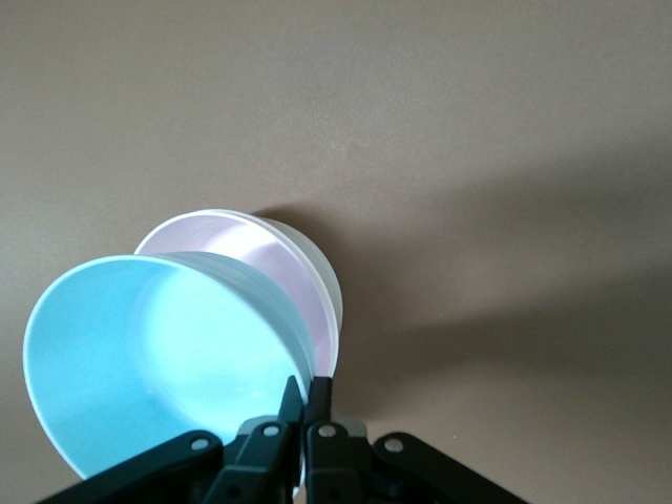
- How far from the blue bowl @ (156,363) is the white bowl @ (319,277)? Round it. Reply in plain English.
- The white bowl @ (319,277) and the blue bowl @ (156,363) sit about 9 centimetres from each other.
- Checking: how far is the pink bowl @ (268,263) from my camera right now? Round it. Reply in plain English.
- Along the camera's viewing axis, the pink bowl @ (268,263) is 23 centimetres out.
- Under 40 centimetres from the camera, the blue bowl @ (156,363)?
- Yes.
- How far into the scene is the white bowl @ (319,277), counting from the camera? Round it. Reply in plain English.
- Relative to the camera, the white bowl @ (319,277) sits at a depth of 22 centimetres.
- Compute the depth difference, the surface at (492,379) minus the surface at (172,322). Round it. Reply in plain English.
- Along the optical axis, the surface at (492,379) is offset behind the surface at (172,322) by 3 centimetres.
- What's the range from the camera to the surface at (499,336)? Round it. Reply in plain English.
- The picture puts the surface at (499,336) at a depth of 21 centimetres.
